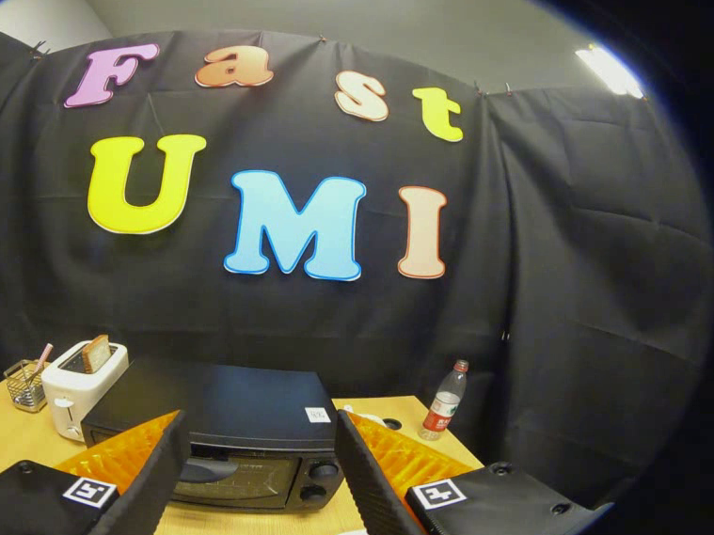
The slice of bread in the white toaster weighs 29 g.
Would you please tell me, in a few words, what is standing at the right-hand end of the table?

A plastic bottle

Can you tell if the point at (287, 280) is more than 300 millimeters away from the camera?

yes

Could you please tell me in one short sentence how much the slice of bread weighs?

The slice of bread weighs 29 g.

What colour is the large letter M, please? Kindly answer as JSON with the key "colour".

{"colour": "light blue"}

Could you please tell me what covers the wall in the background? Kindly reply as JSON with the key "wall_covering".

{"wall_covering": "black cloth"}

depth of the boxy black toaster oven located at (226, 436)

253 millimeters

